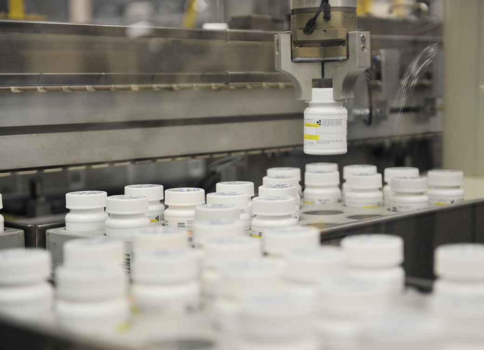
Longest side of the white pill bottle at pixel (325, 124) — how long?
6.9 cm
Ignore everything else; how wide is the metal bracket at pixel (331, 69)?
10.0 cm
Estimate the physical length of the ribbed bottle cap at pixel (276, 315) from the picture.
4.8 cm
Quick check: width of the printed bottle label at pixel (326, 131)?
4.5 cm
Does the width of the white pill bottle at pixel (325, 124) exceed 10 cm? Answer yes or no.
No
